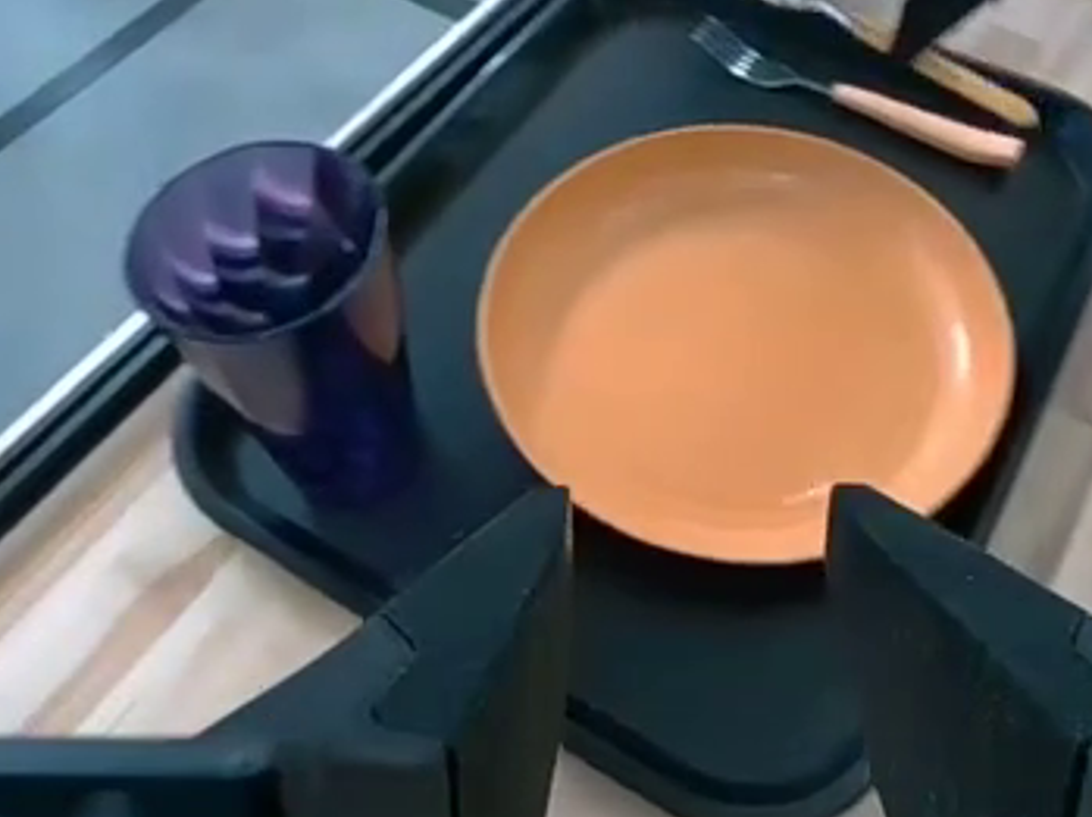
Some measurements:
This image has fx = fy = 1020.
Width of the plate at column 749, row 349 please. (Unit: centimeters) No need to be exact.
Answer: About 25 centimeters
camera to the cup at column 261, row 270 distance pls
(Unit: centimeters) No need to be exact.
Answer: About 38 centimeters
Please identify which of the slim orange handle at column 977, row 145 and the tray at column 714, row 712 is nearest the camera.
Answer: The tray
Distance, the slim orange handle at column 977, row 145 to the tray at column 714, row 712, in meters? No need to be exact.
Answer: About 0.35 meters
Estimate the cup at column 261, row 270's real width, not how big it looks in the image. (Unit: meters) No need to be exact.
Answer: About 0.08 meters
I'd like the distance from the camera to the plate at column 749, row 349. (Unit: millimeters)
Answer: About 513 millimeters
